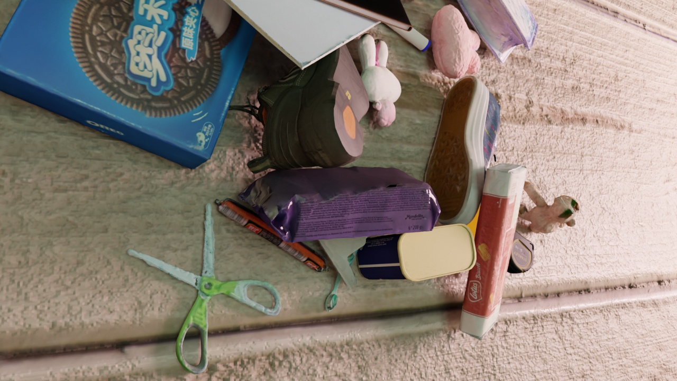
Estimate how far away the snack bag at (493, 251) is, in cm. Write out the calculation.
Edge pixels: (507, 163), (474, 337)
Actual size parallel to the image plane ≈ 23.1 cm
Size in the image = √((507 - 474)² + (337 - 163)²) = 177 px
Focal length ≈ 490 px
Distance from the camera = focal length × actual size / size in the image = 490 × 23.1 / 177 = 63.9 cm
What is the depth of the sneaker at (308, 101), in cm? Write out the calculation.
Edge pixels: (247, 164), (369, 106)
Actual size parallel to the image plane ≈ 15.3 cm
Size in the image = √((369 - 247)² + (164 - 106)²) = 135 px
Distance from the camera = focal length × actual size / size in the image = 490 × 15.3 / 135 = 55.5 cm
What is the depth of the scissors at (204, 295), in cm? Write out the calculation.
Edge pixels: (131, 249), (202, 372)
Actual size parallel to the image plane ≈ 14.7 cm
Size in the image = √((202 - 131)² + (372 - 249)²) = 142 px
Distance from the camera = focal length × actual size / size in the image = 490 × 14.7 / 142 = 50.7 cm
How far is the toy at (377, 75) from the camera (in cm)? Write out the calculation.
Edge pixels: (367, 33), (390, 125)
Actual size parallel to the image plane ≈ 12.5 cm
Size in the image = √((390 - 367)² + (125 - 33)²) = 95 px
Distance from the camera = focal length × actual size / size in the image = 490 × 12.5 / 95 = 64.5 cm
